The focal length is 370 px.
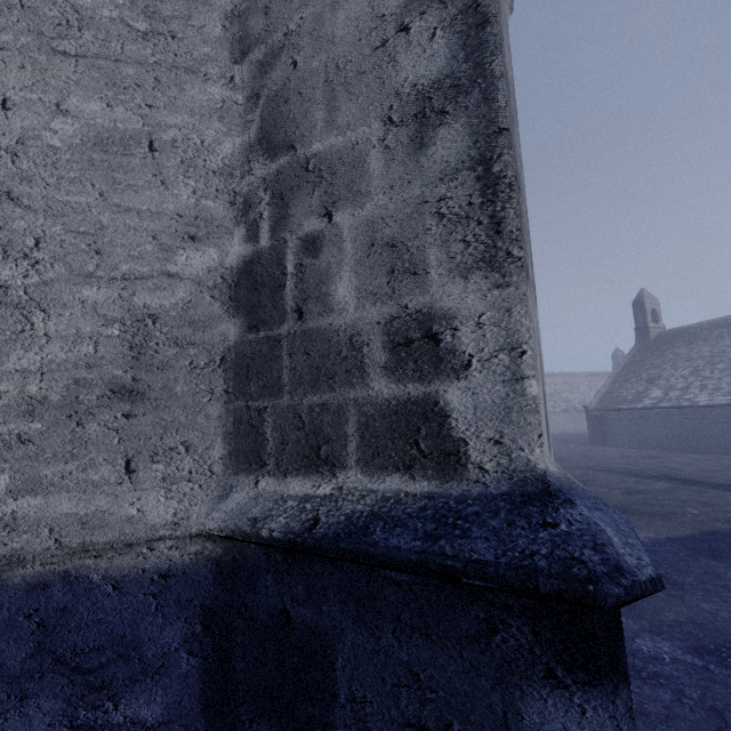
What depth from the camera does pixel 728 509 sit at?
1005 centimetres

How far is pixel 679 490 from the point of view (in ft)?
41.3

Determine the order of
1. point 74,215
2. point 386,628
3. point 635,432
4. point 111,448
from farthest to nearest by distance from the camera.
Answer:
point 635,432, point 74,215, point 111,448, point 386,628

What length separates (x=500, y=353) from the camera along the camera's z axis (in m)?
1.21

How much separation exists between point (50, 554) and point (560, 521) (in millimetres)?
1860

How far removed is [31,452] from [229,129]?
188 centimetres

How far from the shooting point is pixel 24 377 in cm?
162

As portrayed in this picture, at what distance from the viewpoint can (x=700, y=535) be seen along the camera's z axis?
821 cm

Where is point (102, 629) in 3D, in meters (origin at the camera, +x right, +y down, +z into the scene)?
(-1.02, 1.03, 1.42)

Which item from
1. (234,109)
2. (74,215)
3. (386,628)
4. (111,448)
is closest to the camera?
(386,628)

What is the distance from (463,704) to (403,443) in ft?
2.48

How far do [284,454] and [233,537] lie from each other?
1.24 ft

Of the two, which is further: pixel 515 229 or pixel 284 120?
pixel 284 120

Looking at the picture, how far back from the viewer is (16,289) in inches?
65.7

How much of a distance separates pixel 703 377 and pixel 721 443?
4575 mm

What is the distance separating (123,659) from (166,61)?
2.88 m

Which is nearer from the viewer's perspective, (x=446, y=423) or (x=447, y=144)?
(x=446, y=423)

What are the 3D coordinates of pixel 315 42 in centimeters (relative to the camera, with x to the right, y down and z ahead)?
(-25, -159, 180)

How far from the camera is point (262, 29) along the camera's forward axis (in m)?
2.02

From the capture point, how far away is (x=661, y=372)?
2686cm

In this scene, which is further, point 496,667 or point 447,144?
point 447,144

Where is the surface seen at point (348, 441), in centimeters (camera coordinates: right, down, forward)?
(-7, 30, 146)

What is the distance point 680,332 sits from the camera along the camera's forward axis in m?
28.8
